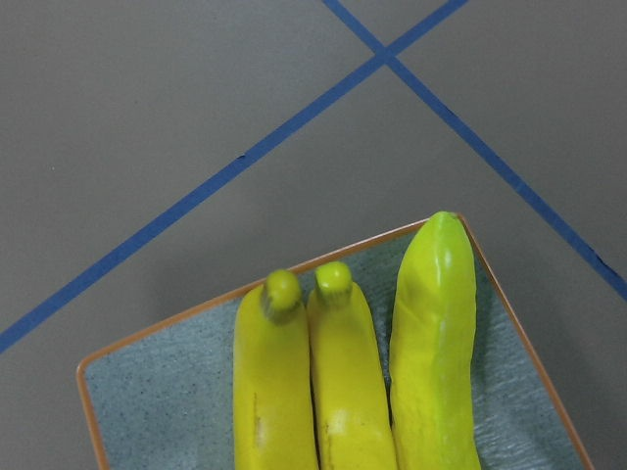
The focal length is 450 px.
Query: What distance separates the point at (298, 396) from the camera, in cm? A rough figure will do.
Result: Around 20 cm.
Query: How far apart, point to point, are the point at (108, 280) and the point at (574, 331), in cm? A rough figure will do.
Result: Around 30 cm.
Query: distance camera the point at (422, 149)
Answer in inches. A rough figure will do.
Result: Around 13 in.
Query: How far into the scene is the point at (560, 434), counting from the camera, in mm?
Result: Around 228 mm.
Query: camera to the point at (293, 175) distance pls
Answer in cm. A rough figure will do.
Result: Around 31 cm.
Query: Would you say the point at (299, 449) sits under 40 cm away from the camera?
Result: Yep.
